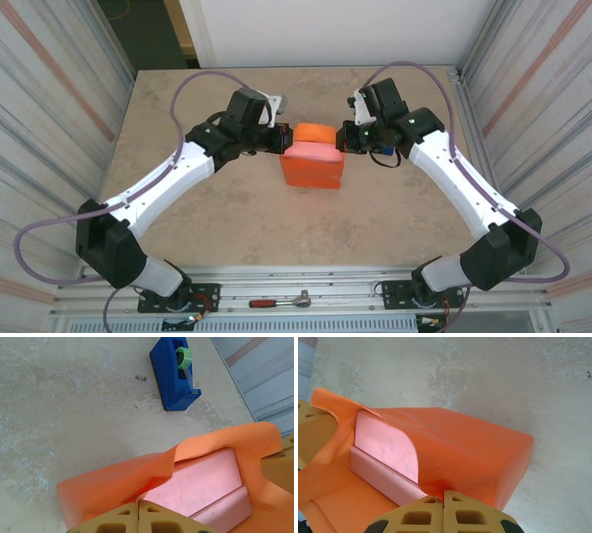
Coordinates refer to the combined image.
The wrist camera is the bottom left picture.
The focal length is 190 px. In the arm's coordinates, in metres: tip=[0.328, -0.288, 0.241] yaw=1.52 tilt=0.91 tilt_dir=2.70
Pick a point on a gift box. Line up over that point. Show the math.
Gift box: at (197, 481)
Where the gripper would land: (72, 511)
Error right in the image ≈ 0.063 m
Error up in the image ≈ 0.021 m
Image right, in the arm's axes = (cos(yaw), sin(yaw)) = (cos(1.52), sin(1.52)) = (0.051, 0.999)
Image up, in the arm's axes = (-sin(yaw), cos(yaw)) = (-0.999, 0.051)
Move = error right × image right + error up × image up = 0.063 × (0.051, 0.999) + 0.021 × (-0.999, 0.051) = (-0.018, 0.064) m
Target = tip + move = (0.328, -0.288) + (-0.018, 0.064) = (0.310, -0.224) m
Distance to move = √((-0.018)² + 0.064²) = 0.066 m
Lined up to begin with (within 0.02 m)? 0.066 ≥ 0.02, so no
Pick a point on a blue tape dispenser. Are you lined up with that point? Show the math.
Blue tape dispenser: at (171, 371)
Where the gripper would land: (72, 511)
Error right in the image ≈ 0.156 m
Error up in the image ≈ 0.266 m
Image right, in the arm's axes = (cos(yaw), sin(yaw)) = (cos(1.52), sin(1.52)) = (0.051, 0.999)
Image up, in the arm's axes = (-sin(yaw), cos(yaw)) = (-0.999, 0.051)
Move = error right × image right + error up × image up = 0.156 × (0.051, 0.999) + 0.266 × (-0.999, 0.051) = (-0.258, 0.169) m
Target = tip + move = (0.328, -0.288) + (-0.258, 0.169) = (0.070, -0.119) m
Distance to move = √((-0.258)² + 0.169²) = 0.308 m
Lined up (within 0.02 m)? 0.308 ≥ 0.02, so no
